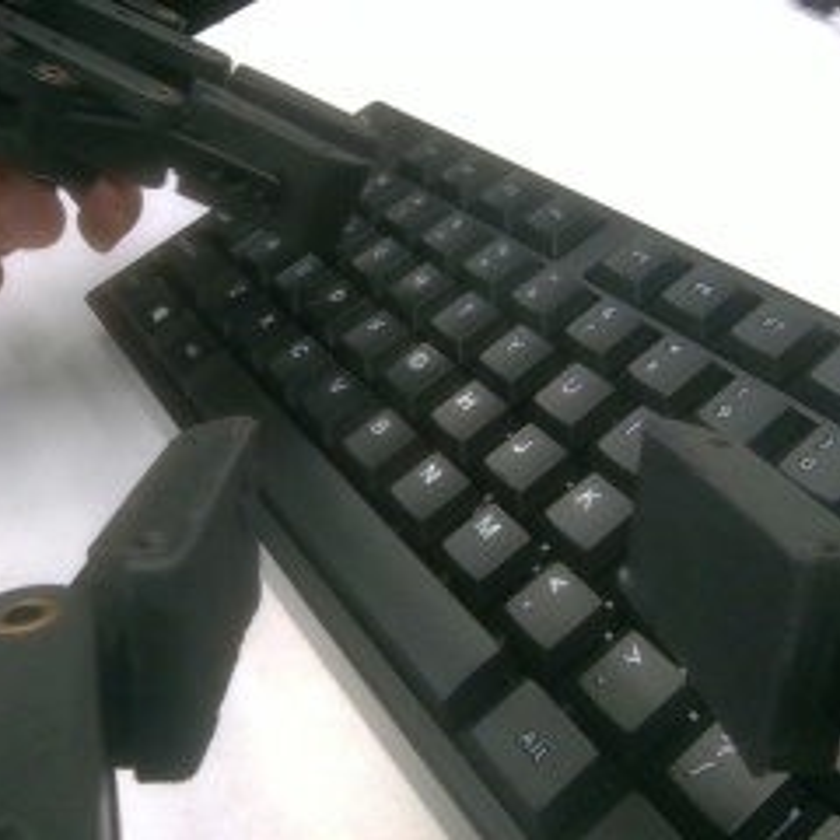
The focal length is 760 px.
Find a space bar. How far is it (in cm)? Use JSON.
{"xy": [442, 652], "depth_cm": 14.0}
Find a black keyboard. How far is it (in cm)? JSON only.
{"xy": [453, 362], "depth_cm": 18.8}
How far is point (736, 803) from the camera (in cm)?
11.2
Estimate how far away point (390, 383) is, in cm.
18.4
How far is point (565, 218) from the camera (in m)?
0.202
